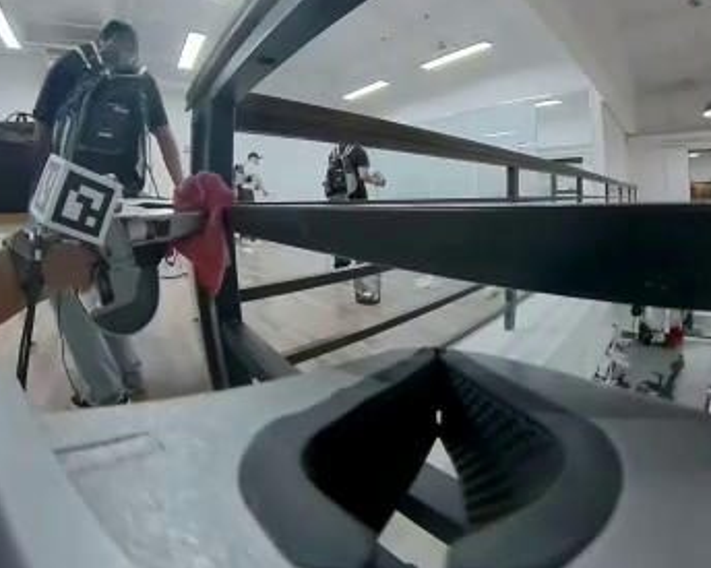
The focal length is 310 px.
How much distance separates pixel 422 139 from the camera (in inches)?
32.80

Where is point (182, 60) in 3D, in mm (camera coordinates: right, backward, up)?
(-2552, -3511, 2800)

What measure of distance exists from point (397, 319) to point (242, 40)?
0.788 meters

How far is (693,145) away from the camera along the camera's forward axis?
10.461ft

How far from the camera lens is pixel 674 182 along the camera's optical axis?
3.602m

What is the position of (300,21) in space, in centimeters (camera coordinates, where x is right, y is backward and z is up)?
(-5.8, -20.3, 20.7)

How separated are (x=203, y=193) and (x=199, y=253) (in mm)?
78

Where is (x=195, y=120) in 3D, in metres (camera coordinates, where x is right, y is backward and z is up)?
(-0.307, -0.515, 0.275)

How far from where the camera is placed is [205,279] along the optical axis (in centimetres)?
42.7

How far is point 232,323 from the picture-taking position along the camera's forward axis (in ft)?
1.648

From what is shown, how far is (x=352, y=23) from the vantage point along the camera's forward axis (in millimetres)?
3428

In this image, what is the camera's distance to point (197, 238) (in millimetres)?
411

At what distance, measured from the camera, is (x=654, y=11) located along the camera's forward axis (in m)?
1.462

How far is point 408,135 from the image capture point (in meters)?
0.797
